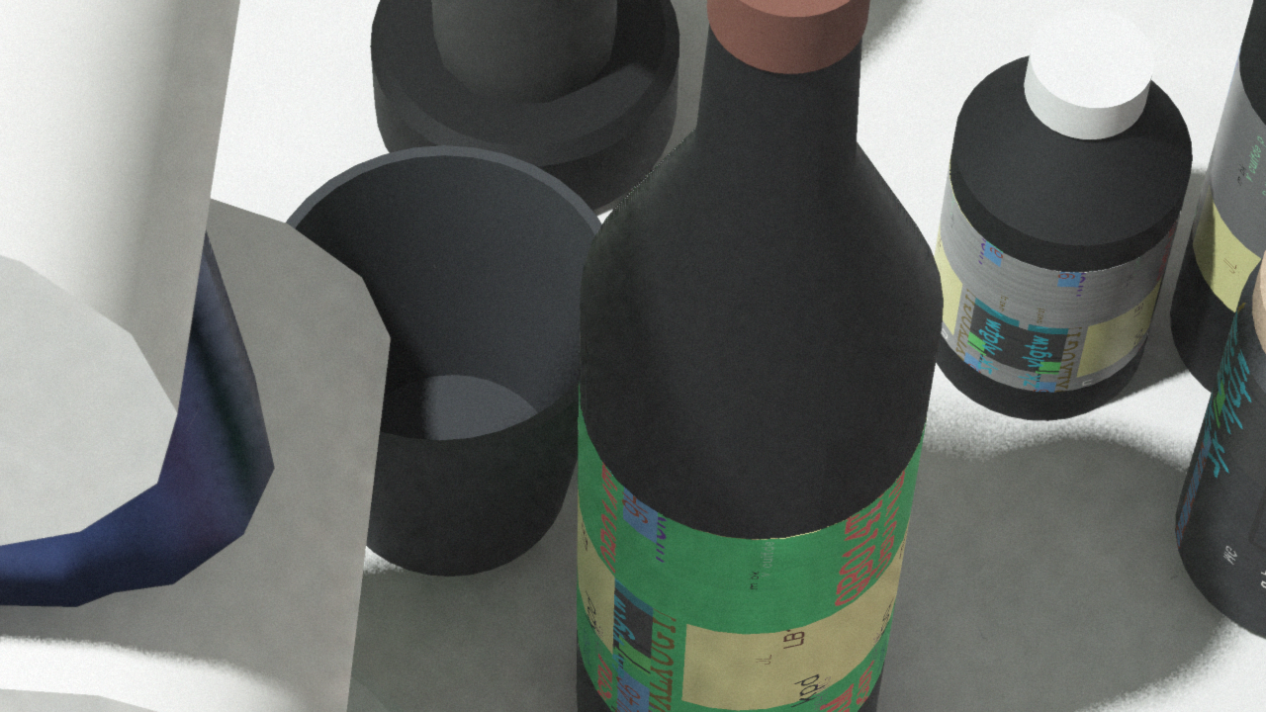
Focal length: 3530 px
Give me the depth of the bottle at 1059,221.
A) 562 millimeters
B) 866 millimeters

B

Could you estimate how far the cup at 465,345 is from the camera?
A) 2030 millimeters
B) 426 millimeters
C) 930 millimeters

C

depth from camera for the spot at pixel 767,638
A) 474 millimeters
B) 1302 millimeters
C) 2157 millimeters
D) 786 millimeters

D

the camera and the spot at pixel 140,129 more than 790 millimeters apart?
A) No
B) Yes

A

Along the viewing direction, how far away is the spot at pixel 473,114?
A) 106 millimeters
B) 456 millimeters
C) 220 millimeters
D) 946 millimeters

D

